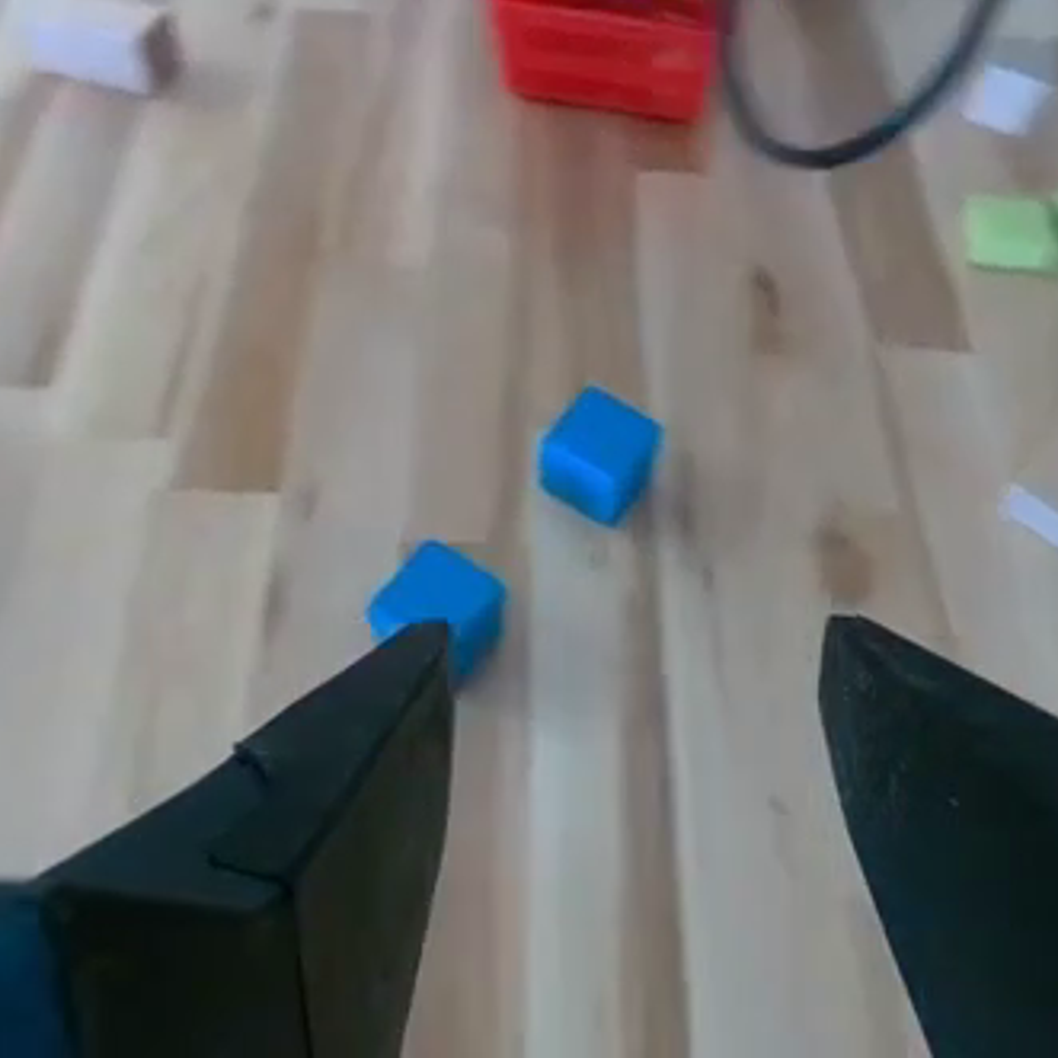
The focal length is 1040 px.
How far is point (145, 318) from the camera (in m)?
0.41
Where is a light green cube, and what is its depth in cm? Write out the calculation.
Location: (1008, 225)
Endpoints: (966, 234), (1056, 234)
Size in the image = 1056 − 966 = 90 px
True size ≈ 3.7 cm
Distance from the camera = focal length × true size ÷ size in the image = 1040 × 3.7 ÷ 90 = 42.8 cm
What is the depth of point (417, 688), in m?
0.09
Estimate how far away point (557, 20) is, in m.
0.44
